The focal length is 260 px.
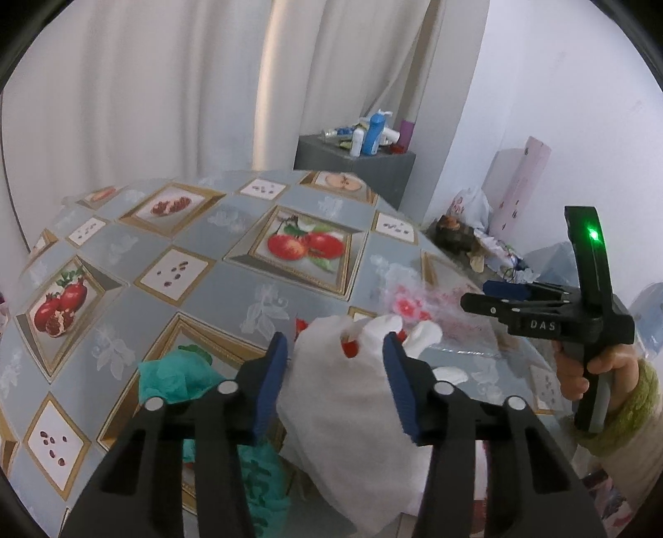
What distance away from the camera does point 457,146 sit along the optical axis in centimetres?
108.6

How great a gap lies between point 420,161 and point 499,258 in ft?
2.256

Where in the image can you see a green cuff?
[644, 400]

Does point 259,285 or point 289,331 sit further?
point 259,285

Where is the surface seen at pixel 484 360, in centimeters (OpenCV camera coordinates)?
(14.6, 7.7, 20.2)

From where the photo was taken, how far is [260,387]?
3.04 inches

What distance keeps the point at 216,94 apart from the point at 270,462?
3.375 ft

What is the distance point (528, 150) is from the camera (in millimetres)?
973

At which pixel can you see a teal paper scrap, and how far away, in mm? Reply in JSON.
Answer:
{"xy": [174, 377], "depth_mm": 103}

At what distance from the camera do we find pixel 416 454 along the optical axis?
0.100 m

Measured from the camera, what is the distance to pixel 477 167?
1.294 m

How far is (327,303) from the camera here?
0.744ft

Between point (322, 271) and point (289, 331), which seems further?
point (322, 271)

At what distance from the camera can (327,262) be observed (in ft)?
0.877

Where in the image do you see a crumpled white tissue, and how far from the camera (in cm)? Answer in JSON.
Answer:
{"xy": [344, 406], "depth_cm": 11.4}

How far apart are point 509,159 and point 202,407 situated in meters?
1.874

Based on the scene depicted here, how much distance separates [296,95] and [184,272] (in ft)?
2.954

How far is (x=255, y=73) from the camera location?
679mm

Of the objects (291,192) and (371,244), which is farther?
(291,192)

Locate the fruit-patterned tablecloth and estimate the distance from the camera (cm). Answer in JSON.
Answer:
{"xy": [232, 286], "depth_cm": 22.2}

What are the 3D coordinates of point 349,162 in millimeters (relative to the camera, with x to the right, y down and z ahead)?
(65, -415, 838)
